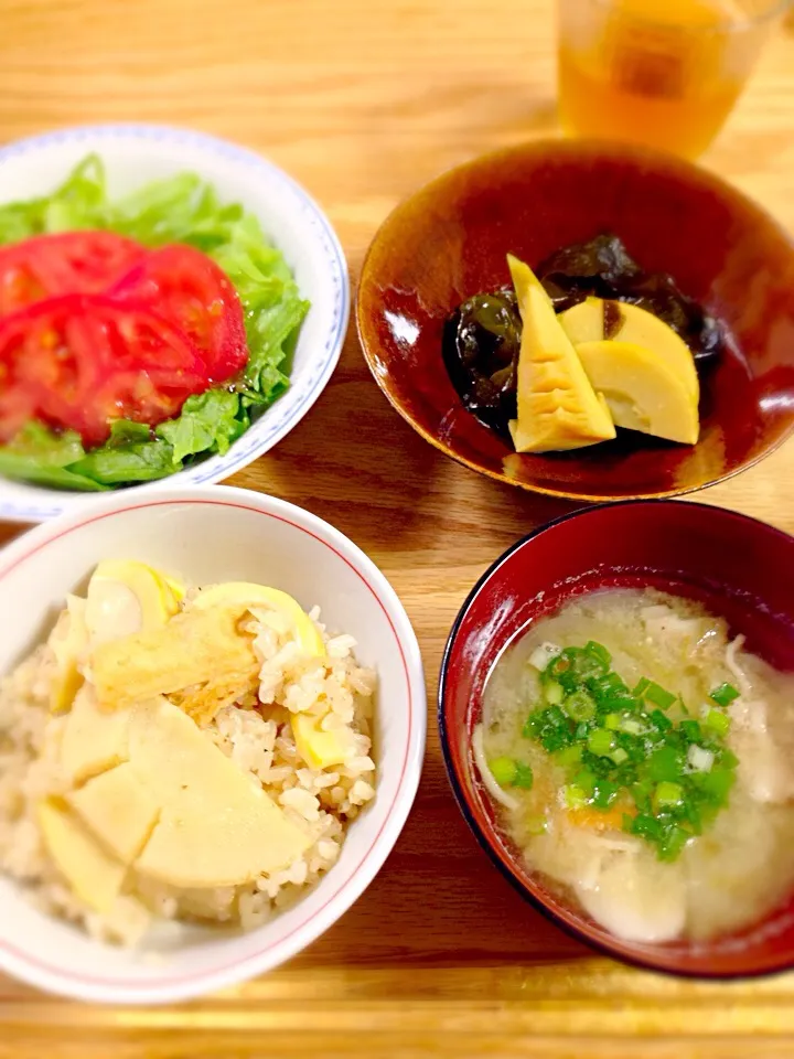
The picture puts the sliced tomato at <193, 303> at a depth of 0.37 m.
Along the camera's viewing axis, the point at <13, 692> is 0.30 m out.
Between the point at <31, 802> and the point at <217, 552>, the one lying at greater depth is the point at <217, 552>.
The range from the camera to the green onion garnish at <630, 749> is 0.31 m.
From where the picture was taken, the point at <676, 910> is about 0.29 m away.
